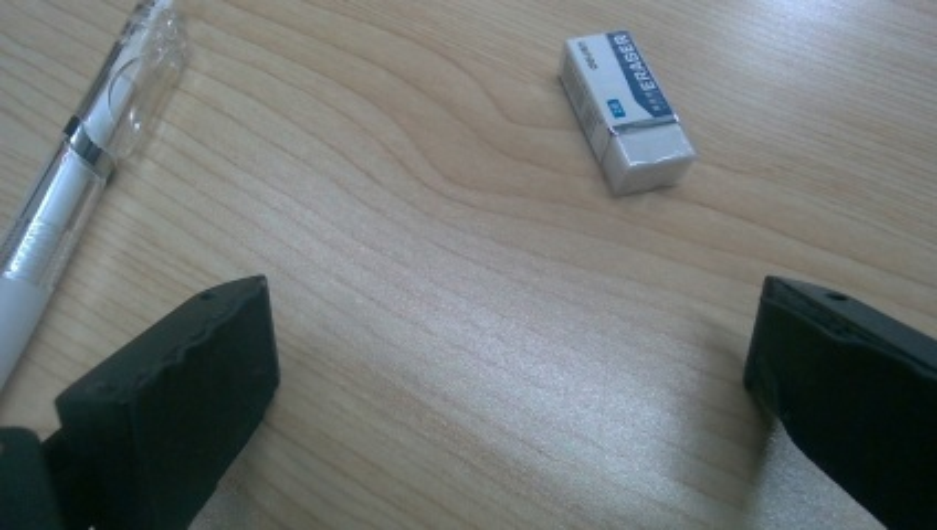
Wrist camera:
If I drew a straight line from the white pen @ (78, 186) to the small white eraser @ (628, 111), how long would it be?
0.129 m

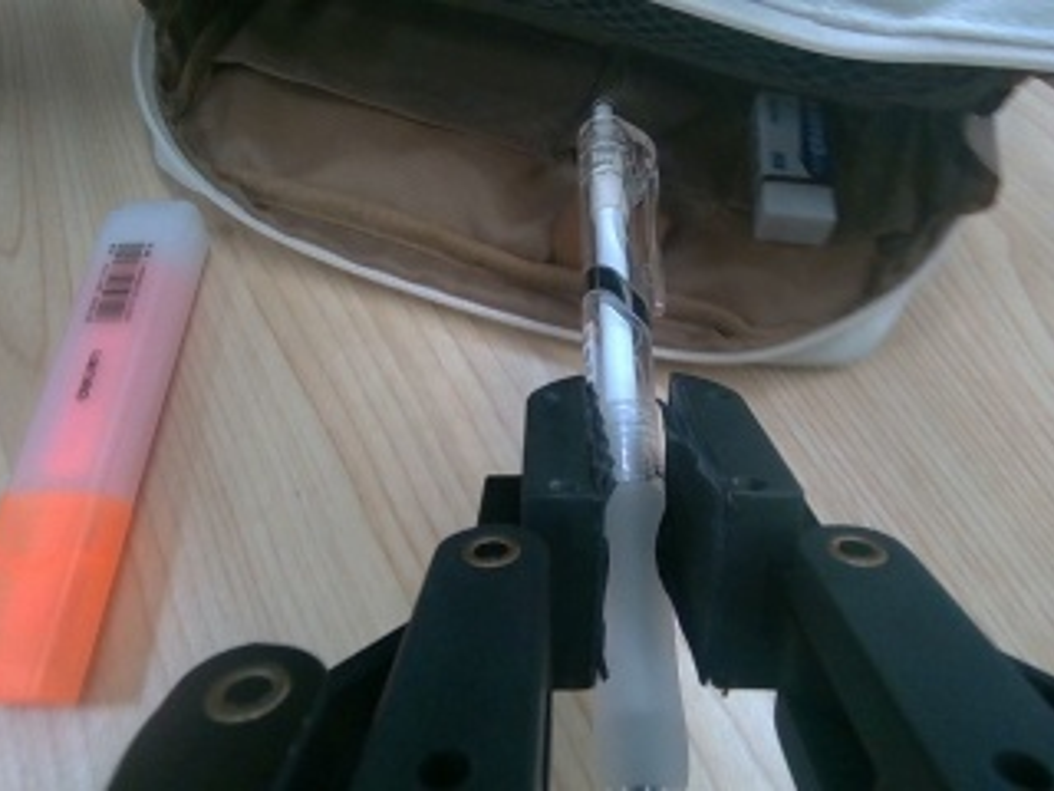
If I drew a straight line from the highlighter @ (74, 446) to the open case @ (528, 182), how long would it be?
0.118 m

